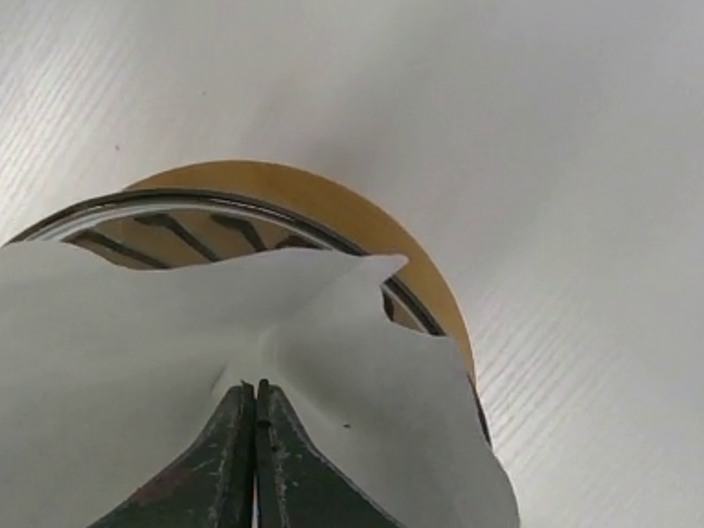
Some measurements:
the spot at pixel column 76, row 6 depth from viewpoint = 12 inches
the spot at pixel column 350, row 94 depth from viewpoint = 12 inches
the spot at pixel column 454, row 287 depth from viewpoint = 13 inches
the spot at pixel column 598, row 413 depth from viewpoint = 13 inches
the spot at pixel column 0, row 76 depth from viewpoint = 12 inches
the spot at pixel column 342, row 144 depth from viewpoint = 12 inches
